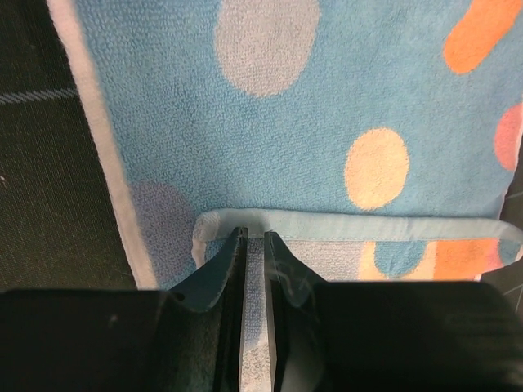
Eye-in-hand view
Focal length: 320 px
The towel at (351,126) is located 7.2 centimetres from the end effector's fingertips.
